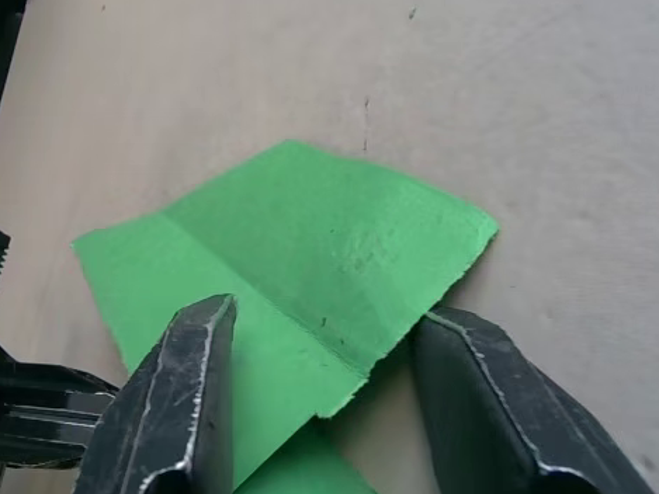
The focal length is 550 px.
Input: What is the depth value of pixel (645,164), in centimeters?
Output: approx. 8.4 centimeters
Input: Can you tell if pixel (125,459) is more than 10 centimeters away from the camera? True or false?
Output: false
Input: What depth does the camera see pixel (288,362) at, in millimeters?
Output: approx. 104 millimeters
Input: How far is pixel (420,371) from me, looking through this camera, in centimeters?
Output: approx. 9.6 centimeters
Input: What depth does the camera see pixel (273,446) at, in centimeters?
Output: approx. 9.1 centimeters
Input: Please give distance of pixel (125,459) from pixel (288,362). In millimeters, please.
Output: approx. 47 millimeters
